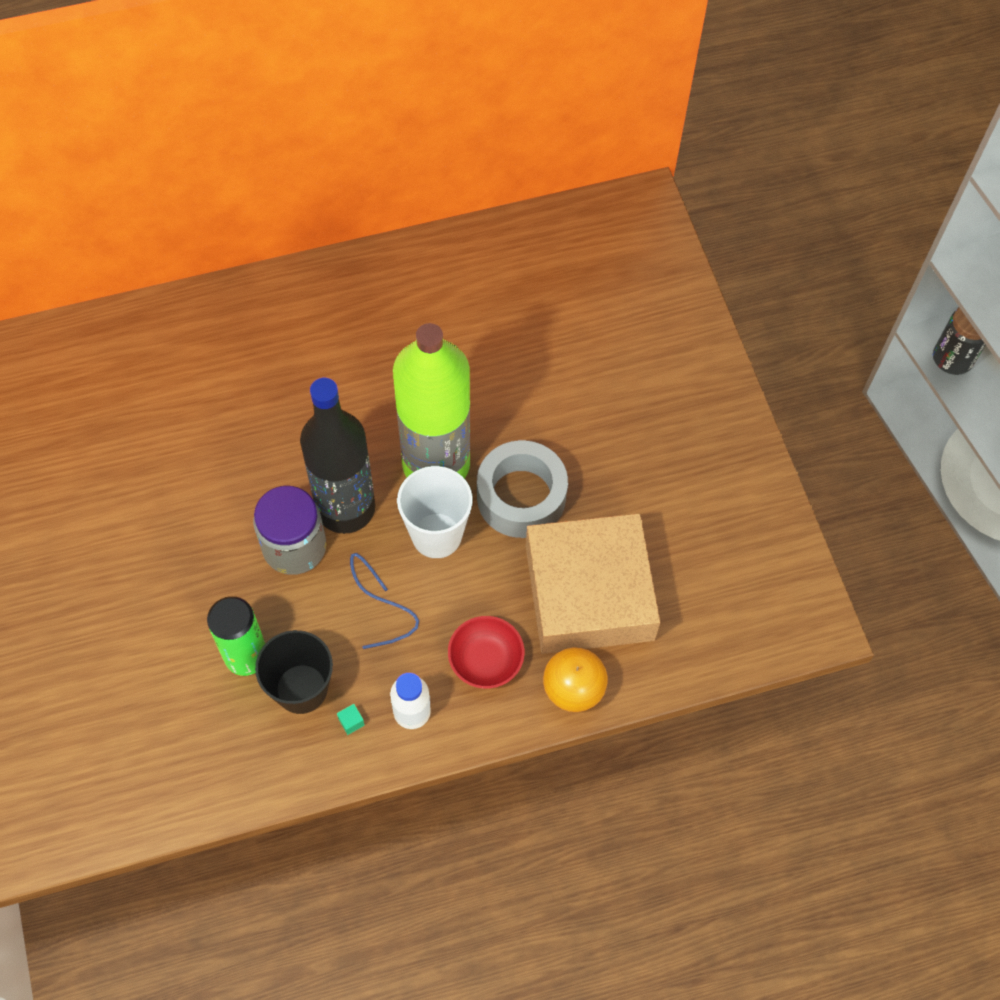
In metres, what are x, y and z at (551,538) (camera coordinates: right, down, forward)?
(0.063, 0.047, 1.806)

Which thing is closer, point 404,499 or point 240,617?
point 240,617

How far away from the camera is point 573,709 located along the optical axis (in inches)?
68.56

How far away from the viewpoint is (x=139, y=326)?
6.564 ft

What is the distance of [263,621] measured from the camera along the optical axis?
71.75 inches

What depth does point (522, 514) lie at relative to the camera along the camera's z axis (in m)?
1.837

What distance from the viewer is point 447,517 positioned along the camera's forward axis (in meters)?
1.882

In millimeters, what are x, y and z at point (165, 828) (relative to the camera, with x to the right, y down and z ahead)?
(-386, 379, 1712)

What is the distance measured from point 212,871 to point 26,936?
0.966ft

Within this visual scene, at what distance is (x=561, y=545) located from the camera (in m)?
1.802

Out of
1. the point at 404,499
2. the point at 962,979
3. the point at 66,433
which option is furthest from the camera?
the point at 962,979

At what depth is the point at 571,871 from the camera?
2.337 metres

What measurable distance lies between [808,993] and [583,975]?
1.128ft

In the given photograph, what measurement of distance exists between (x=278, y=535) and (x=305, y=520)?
0.037m

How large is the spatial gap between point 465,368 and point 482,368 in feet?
0.920

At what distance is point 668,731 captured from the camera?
2.437 meters

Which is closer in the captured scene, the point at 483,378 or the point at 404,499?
the point at 404,499
